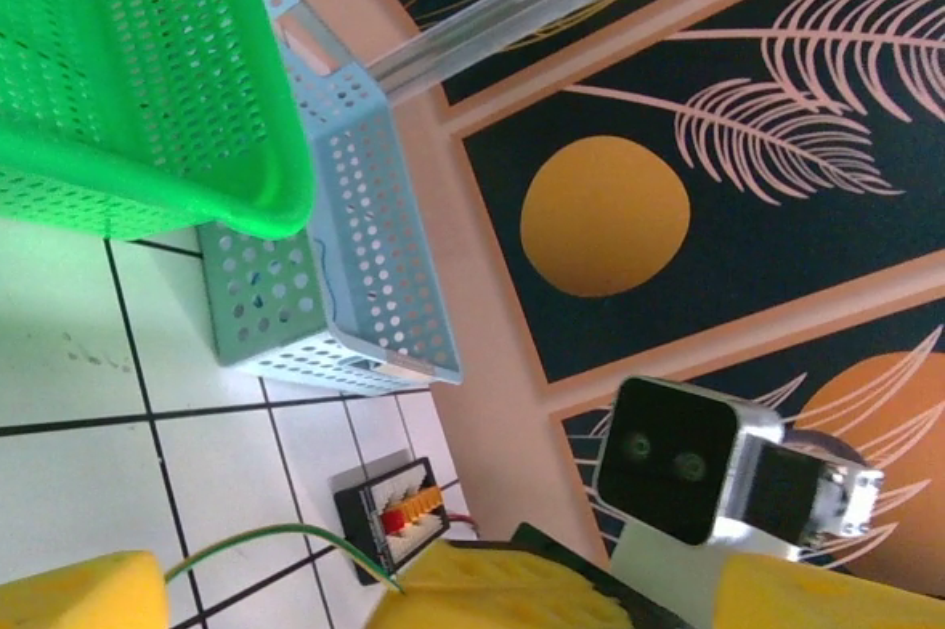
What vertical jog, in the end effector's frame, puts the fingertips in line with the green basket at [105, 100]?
0.043 m up
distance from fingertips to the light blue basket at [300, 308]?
roughly 0.275 m
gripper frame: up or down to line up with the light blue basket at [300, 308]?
down
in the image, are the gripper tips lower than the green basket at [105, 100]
yes
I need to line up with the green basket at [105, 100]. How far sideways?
0.185 m left
